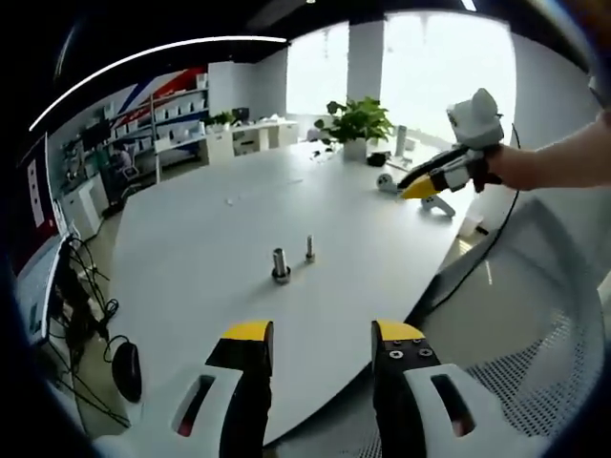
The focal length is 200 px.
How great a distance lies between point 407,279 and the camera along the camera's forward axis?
37.1 cm

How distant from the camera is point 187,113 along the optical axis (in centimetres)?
363.8

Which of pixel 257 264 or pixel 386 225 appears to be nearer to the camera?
pixel 257 264

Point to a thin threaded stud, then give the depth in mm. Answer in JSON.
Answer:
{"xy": [309, 249], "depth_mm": 405}

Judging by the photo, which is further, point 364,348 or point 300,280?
point 300,280

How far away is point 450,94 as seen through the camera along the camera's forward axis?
5.062 ft

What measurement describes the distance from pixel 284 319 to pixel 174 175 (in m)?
4.393

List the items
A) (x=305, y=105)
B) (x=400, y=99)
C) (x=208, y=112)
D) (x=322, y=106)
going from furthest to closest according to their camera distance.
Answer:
(x=208, y=112)
(x=305, y=105)
(x=322, y=106)
(x=400, y=99)

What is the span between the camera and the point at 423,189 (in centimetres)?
24.1

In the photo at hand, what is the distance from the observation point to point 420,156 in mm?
1286

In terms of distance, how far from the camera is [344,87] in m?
2.675

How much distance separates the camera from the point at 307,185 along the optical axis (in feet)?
2.396

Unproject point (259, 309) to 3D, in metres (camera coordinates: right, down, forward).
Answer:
(-0.099, 0.129, 0.311)

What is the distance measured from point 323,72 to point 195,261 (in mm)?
3824

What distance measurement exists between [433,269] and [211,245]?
519mm

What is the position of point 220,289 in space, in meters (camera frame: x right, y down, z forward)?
(-0.186, 0.108, 0.339)

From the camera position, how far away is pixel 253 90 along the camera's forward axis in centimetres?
435.7

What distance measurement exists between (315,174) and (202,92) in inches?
208.97

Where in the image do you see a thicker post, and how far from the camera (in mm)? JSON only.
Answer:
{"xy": [280, 265], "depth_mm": 342}
